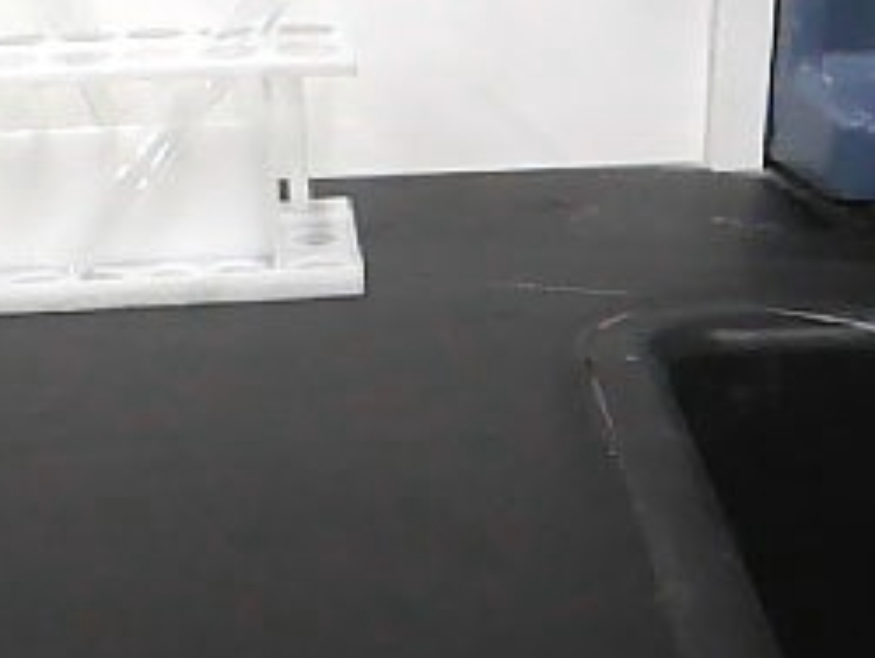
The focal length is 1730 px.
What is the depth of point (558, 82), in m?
0.822
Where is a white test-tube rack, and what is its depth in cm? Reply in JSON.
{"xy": [19, 127], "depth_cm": 69.0}
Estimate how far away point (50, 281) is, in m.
0.694
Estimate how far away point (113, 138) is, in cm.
68.6
